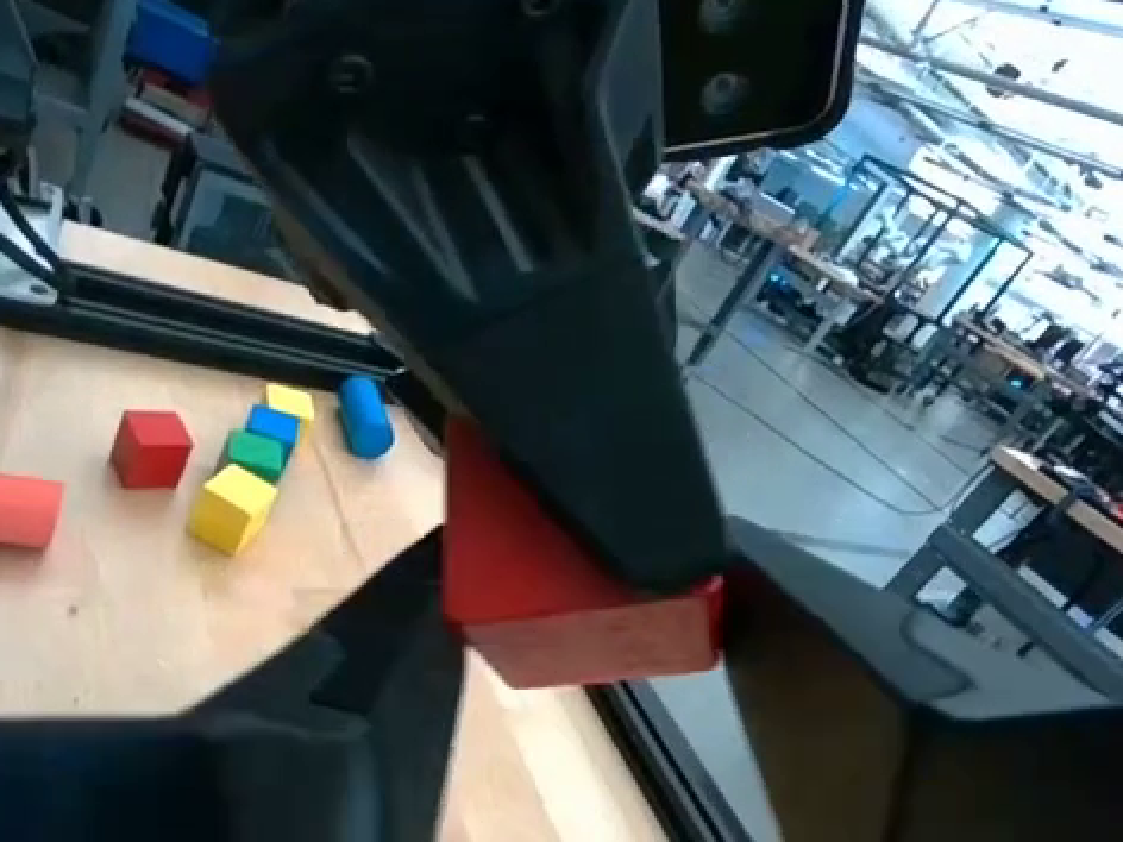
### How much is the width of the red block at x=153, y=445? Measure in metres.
around 0.039 meters

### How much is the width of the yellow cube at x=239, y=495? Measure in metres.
around 0.033 meters

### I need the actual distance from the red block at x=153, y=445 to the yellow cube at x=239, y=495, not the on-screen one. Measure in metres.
around 0.051 meters

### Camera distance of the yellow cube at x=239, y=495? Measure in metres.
around 0.392 meters

